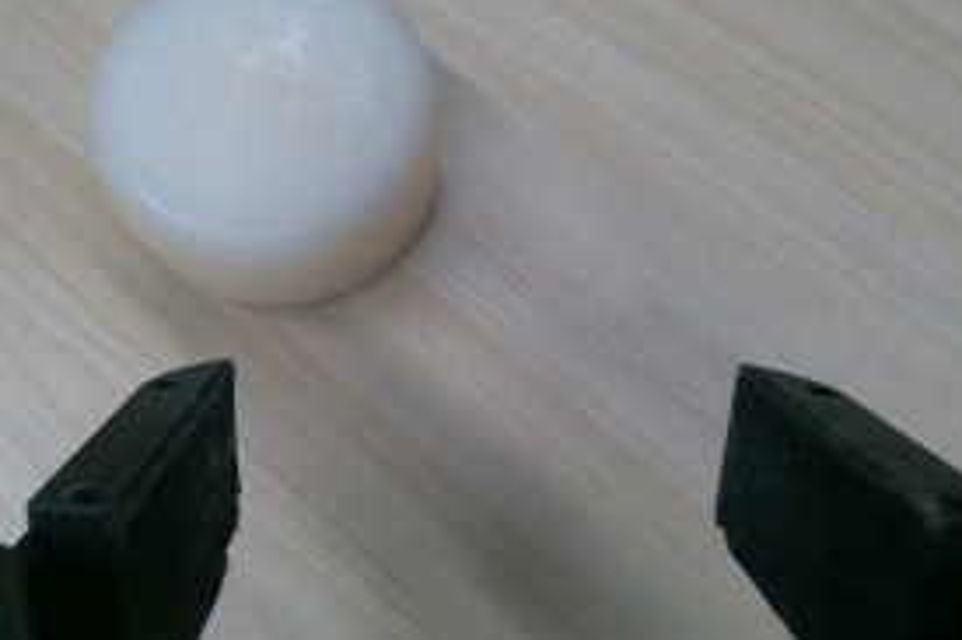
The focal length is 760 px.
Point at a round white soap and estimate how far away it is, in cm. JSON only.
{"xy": [264, 99], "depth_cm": 13.5}
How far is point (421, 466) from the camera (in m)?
0.155
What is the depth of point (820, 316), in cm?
15.8
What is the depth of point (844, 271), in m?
0.160
